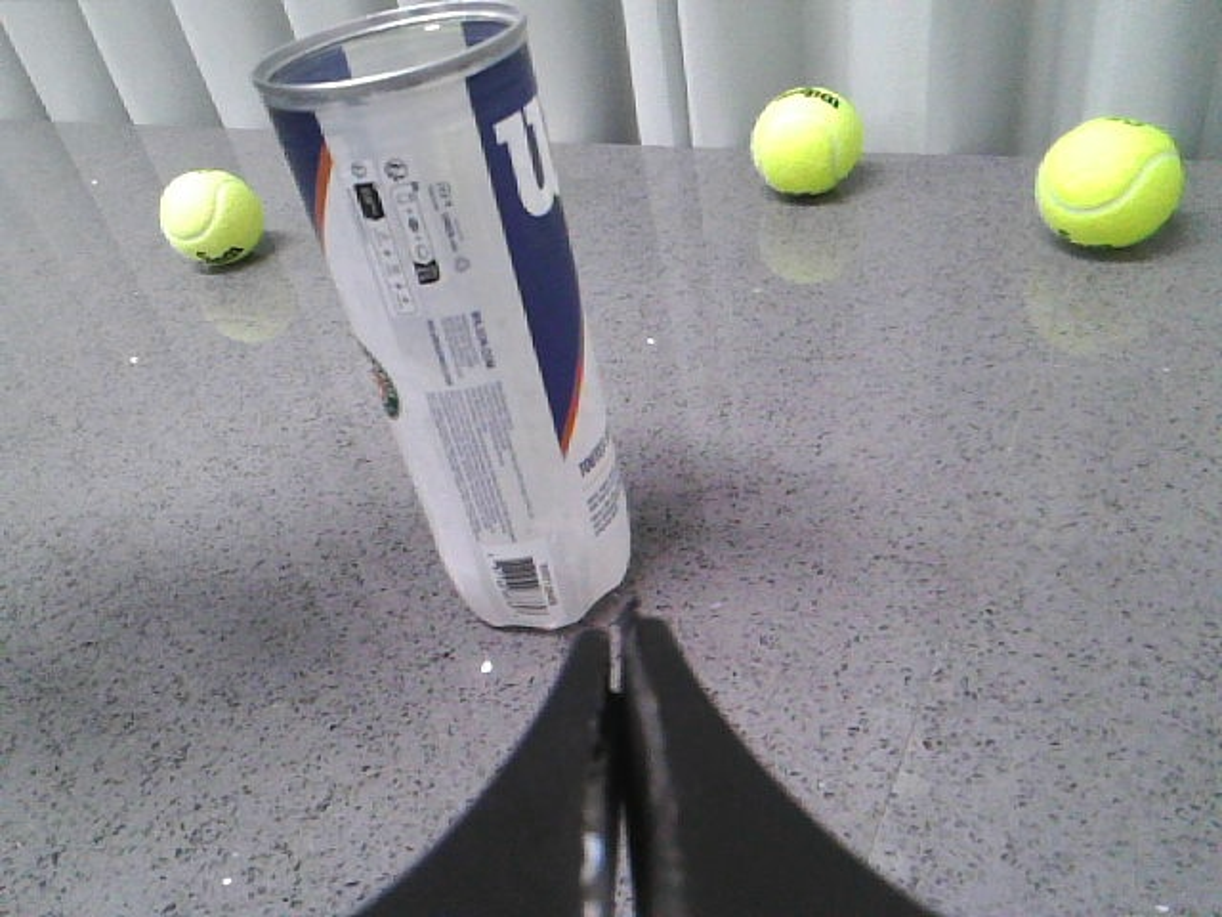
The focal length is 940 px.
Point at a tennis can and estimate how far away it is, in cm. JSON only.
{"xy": [405, 113], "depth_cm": 23.1}
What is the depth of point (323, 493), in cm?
44.9
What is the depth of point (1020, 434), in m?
0.401
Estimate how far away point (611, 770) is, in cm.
8.3
